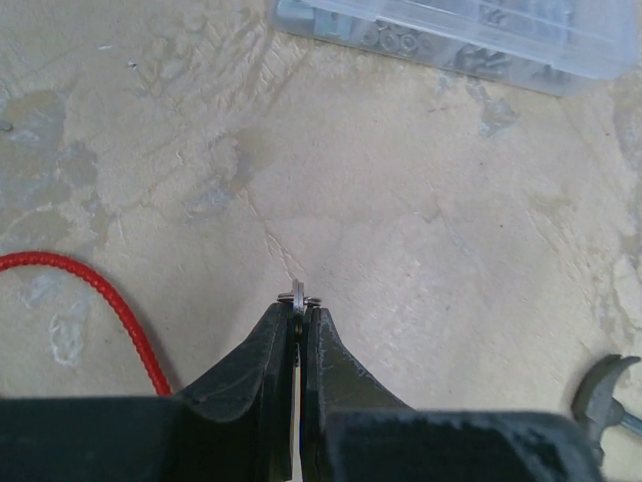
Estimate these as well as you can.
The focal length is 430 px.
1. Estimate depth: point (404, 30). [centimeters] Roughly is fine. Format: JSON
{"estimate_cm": 21}
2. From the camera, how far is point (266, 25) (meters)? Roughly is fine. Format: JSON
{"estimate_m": 0.22}
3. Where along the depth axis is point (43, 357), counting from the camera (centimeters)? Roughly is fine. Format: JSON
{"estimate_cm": 17}
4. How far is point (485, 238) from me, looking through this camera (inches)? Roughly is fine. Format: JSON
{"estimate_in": 9}
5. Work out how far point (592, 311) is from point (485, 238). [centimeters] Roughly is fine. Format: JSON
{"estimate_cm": 8}
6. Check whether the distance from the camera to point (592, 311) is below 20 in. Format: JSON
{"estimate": true}
